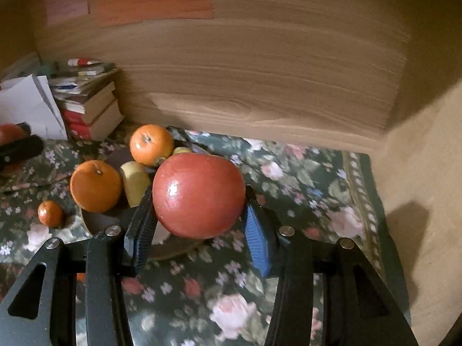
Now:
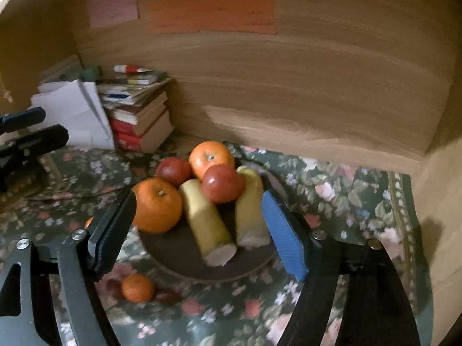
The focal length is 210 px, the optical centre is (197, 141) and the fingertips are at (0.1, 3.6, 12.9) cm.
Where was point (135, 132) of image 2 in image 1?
[84, 121]
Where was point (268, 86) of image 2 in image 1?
[209, 70]
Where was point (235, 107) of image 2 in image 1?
[178, 92]
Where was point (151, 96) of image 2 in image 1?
[98, 85]
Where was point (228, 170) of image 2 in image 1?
[167, 151]
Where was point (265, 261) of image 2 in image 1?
[202, 239]
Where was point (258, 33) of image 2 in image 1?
[197, 19]
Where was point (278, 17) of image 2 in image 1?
[216, 1]
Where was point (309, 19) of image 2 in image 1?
[246, 1]
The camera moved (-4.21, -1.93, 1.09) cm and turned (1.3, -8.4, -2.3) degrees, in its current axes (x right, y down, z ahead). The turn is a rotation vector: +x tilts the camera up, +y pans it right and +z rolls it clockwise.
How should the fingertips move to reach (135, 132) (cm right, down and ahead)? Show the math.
In image 1: (84, 121)
Lens distortion: too large to triangulate
Estimated depth ≈ 34.4 cm
Right of the camera ≈ -10.5 cm
Down from the camera ≈ -1.5 cm
From the fingertips = (right, down, depth) - fingertips = (-10.5, -1.5, 34.4) - (0.1, 3.6, 12.9) = (-10.6, -5.1, 21.5) cm
Between the fingers? no
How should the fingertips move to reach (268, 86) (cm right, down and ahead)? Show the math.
In image 1: (209, 70)
Lens distortion: too large to triangulate
Estimated depth ≈ 30.1 cm
Right of the camera ≈ 10.8 cm
Down from the camera ≈ -8.3 cm
From the fingertips = (right, down, depth) - fingertips = (10.8, -8.3, 30.1) - (0.1, 3.6, 12.9) = (10.7, -11.9, 17.2) cm
Between the fingers? no
